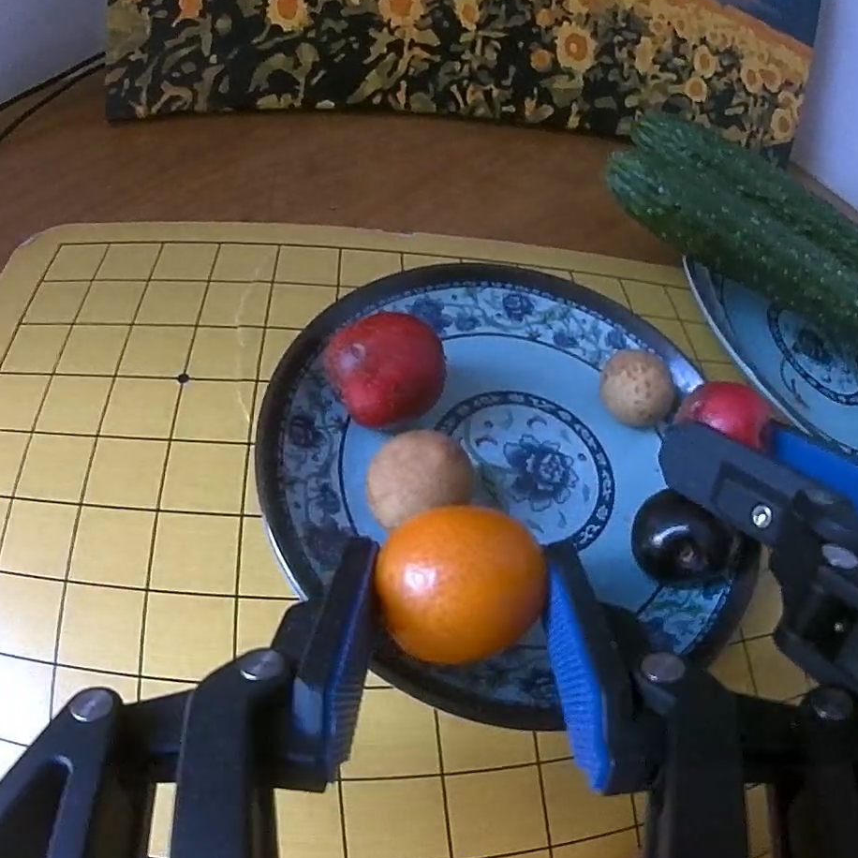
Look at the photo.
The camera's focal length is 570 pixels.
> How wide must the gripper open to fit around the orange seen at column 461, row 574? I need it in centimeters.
3.2cm
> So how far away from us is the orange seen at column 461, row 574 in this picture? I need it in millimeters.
100mm
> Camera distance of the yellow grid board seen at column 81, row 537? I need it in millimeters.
126mm
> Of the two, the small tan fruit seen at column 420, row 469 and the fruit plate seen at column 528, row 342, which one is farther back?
the fruit plate
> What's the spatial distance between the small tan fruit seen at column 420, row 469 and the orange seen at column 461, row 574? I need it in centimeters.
3.5cm
